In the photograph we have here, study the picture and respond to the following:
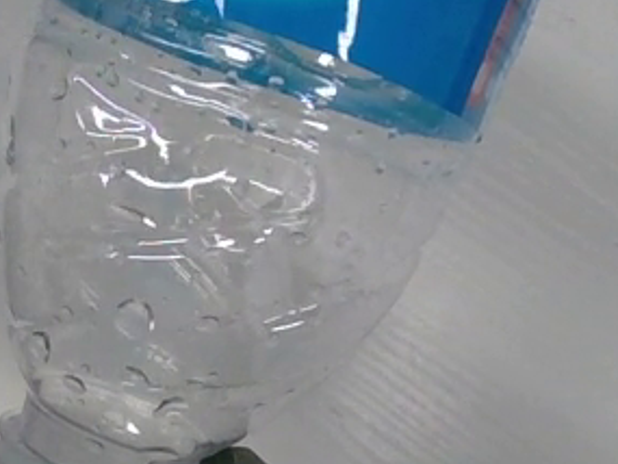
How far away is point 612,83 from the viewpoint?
0.35 m

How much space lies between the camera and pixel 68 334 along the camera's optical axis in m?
0.12

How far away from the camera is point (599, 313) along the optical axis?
0.33m

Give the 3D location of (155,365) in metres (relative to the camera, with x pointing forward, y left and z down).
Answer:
(0.118, 0.020, 0.017)

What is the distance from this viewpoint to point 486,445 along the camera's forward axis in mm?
321

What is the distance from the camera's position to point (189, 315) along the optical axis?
4.61 inches

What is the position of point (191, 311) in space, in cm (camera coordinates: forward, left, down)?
(11.7, 1.5, 1.0)

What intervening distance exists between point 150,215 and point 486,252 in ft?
0.77

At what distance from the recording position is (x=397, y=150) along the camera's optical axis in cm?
12.0

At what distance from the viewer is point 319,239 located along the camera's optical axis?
119 millimetres

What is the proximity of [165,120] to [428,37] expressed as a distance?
0.03 m

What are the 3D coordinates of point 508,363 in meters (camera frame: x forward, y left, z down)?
(0.328, -0.064, 0.044)

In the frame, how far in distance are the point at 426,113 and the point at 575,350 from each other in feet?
0.75

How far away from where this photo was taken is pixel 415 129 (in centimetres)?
12.0

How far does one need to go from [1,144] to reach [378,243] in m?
0.26

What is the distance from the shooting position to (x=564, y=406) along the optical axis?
0.33 metres

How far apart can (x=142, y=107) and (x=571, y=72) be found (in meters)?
0.27
